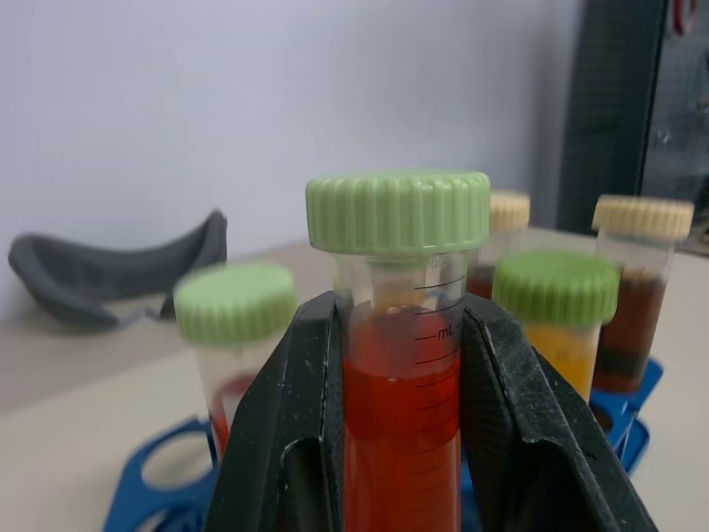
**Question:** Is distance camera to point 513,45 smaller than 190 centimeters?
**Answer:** Yes.

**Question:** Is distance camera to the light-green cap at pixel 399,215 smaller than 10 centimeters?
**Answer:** Yes.

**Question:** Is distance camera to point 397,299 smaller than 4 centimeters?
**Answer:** No.

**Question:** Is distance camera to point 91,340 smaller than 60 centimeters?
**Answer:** Yes.

